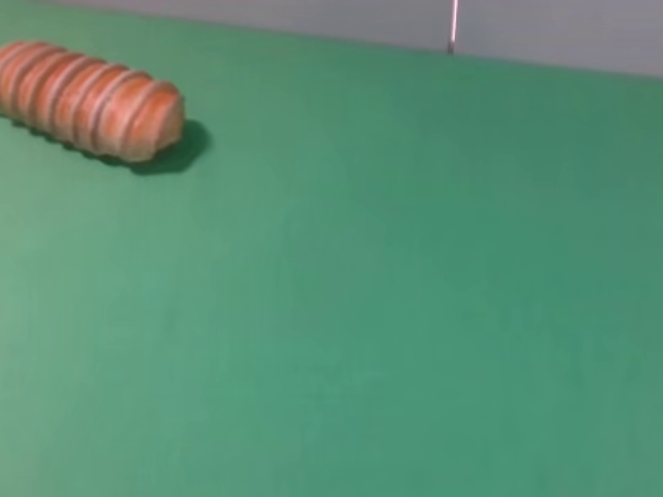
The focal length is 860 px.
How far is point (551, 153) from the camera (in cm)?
58.2
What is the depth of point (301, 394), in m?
0.449
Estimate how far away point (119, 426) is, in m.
0.435
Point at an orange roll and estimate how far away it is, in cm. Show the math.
Position in the image: (109, 109)
Opposite edges: (68, 142), (93, 58)
Size in pixels = √((93 − 68)² + (142 − 58)²) = 88 px
Real size ≈ 5.7 cm
Distance = focal length × real size / size in pixels = 860 × 5.7 / 88 = 55.7 cm
